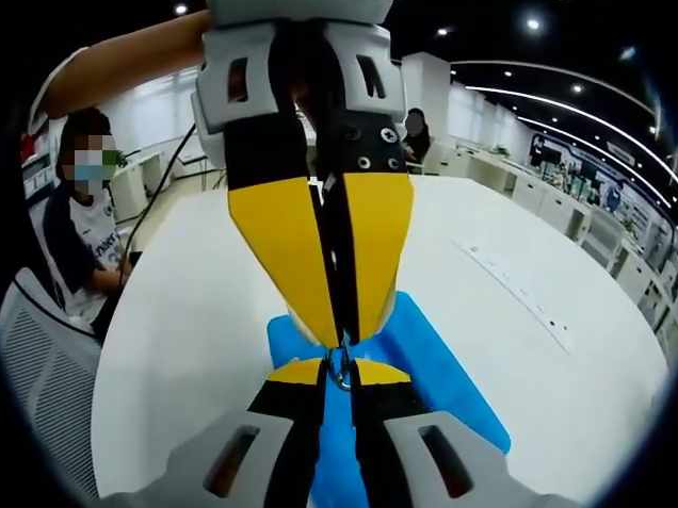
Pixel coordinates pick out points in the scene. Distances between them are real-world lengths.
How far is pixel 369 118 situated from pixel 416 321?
15.7cm

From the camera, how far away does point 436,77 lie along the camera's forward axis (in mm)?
2987

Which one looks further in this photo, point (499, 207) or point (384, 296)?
point (499, 207)

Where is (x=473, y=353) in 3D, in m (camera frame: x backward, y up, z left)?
(-0.189, -0.104, -0.141)

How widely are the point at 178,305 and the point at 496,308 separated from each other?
16.11 inches

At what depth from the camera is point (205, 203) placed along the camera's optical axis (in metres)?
0.49

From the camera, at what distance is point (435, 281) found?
286mm

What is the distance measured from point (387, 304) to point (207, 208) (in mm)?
536

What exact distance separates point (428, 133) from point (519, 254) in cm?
205.9

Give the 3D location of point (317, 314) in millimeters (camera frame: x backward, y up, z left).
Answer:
(-57, -16, 6)

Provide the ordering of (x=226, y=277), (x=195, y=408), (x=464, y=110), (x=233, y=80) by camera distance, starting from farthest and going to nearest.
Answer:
(x=464, y=110) → (x=226, y=277) → (x=195, y=408) → (x=233, y=80)

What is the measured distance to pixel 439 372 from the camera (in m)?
0.14

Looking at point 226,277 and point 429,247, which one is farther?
point 429,247

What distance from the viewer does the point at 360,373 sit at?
0.09 meters

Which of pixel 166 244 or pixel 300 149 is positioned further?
pixel 166 244

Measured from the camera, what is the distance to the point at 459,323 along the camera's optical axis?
22.5cm

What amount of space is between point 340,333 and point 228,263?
0.28 metres

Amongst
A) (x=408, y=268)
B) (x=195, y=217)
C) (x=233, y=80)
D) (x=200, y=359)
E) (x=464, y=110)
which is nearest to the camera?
(x=233, y=80)

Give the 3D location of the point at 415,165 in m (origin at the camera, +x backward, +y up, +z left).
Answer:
(-2.029, 0.880, -0.752)

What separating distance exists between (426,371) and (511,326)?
0.515 ft

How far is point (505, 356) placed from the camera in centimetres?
18.0

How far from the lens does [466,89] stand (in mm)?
3387

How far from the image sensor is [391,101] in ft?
0.21
